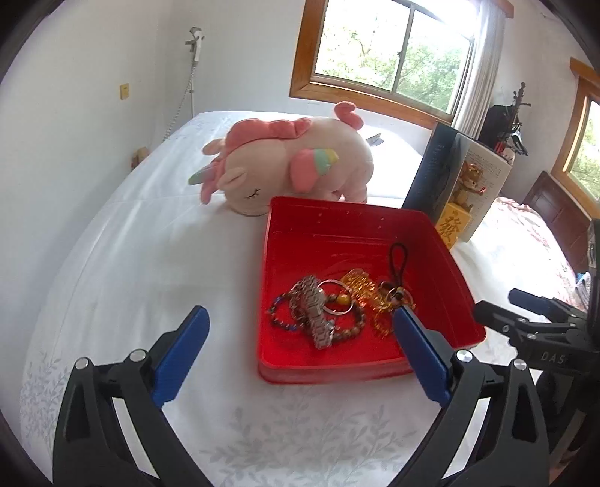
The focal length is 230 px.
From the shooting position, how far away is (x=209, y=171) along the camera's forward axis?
0.307 m

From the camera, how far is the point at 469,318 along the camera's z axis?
21.9 cm

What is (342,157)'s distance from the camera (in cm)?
34.5

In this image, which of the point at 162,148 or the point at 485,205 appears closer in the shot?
the point at 485,205

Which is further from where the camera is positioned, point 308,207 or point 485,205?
point 485,205

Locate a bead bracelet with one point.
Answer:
(348,330)

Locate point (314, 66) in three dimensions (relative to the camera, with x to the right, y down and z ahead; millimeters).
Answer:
(95, -1314, 1304)

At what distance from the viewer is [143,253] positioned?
0.958 ft

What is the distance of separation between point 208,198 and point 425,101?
2164mm

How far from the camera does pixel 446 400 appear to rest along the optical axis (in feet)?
0.174

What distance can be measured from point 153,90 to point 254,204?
59.25 inches

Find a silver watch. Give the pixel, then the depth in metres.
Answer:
[315,304], 0.248 metres

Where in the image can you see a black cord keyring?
(397,262)

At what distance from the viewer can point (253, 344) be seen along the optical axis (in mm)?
230

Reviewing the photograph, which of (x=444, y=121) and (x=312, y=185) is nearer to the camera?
(x=312, y=185)

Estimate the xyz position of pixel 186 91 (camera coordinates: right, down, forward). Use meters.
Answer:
(-0.791, -1.077, 1.184)

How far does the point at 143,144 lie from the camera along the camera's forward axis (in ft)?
3.768

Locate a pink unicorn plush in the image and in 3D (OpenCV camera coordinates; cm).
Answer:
(292, 165), at (-1.2, -11.5, 31.2)

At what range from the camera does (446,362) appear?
6.3 cm

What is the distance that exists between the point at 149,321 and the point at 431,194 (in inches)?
17.26

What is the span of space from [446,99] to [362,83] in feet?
2.959

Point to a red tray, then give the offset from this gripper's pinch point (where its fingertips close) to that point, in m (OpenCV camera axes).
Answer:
[337,214], offset (0.055, -0.083, 0.209)

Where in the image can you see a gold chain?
[363, 289]
